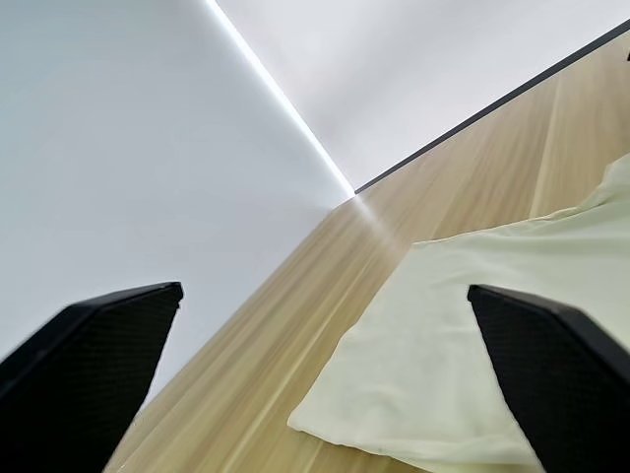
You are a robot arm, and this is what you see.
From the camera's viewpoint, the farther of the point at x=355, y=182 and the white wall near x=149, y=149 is the point at x=355, y=182.
